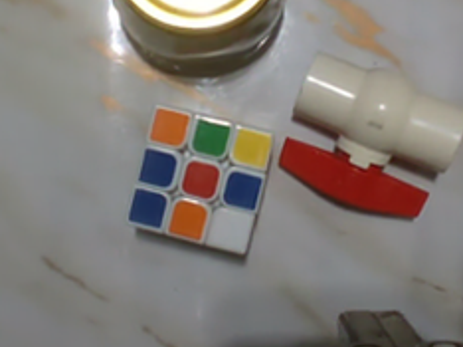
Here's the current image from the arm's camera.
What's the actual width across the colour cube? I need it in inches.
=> Roughly 2.1 in.
